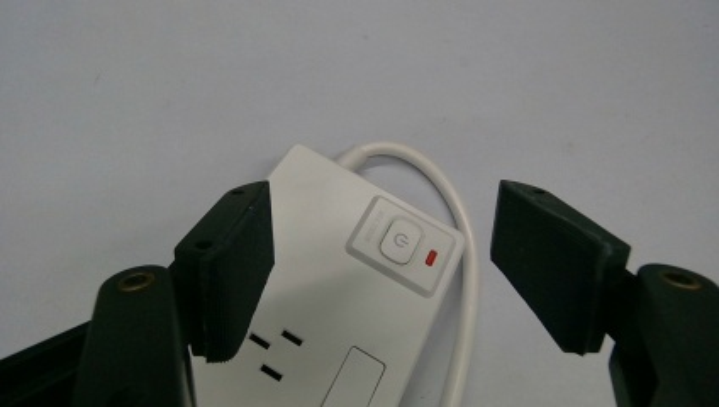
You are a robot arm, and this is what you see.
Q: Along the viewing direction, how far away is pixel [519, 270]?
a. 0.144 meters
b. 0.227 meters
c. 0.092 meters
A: c. 0.092 meters
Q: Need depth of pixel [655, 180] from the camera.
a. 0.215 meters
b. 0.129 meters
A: a. 0.215 meters
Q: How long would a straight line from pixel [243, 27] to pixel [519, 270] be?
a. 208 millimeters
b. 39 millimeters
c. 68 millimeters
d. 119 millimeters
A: a. 208 millimeters
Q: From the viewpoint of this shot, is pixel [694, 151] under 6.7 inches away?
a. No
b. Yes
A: a. No
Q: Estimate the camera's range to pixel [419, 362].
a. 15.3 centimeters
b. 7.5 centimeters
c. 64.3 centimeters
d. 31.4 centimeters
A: a. 15.3 centimeters
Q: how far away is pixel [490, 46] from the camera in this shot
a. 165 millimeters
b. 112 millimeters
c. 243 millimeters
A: c. 243 millimeters
